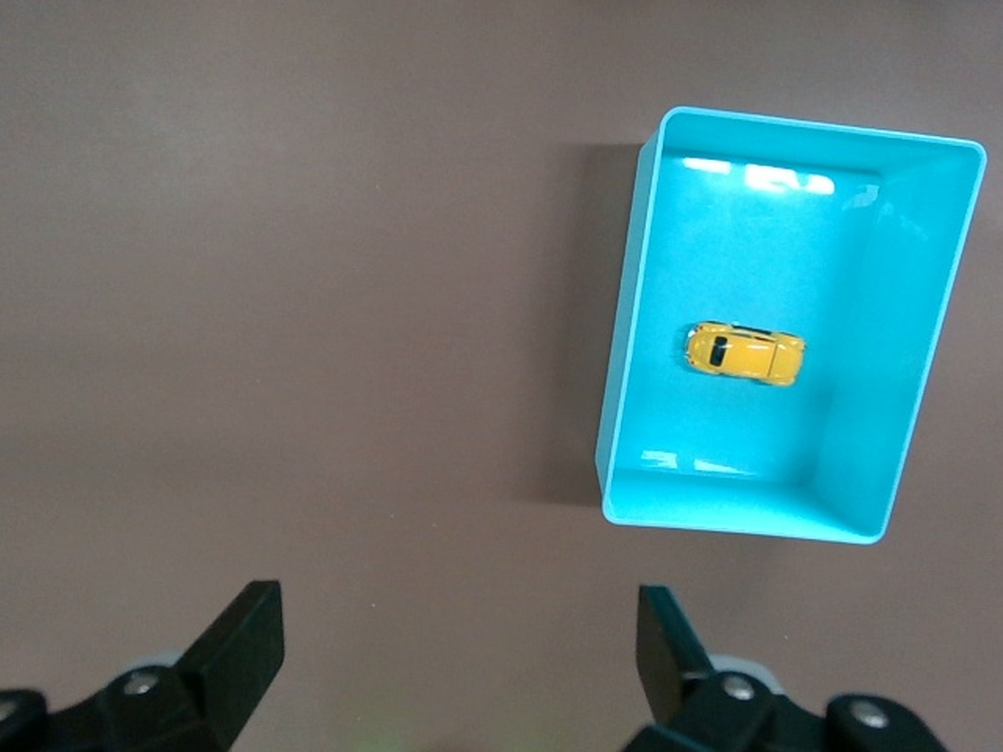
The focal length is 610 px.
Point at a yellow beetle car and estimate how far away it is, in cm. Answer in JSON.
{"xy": [718, 348], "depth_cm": 53.0}
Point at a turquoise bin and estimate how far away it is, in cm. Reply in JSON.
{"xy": [812, 231], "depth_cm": 54.3}
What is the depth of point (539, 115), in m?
0.518
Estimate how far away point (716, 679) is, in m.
0.107
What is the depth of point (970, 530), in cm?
61.6
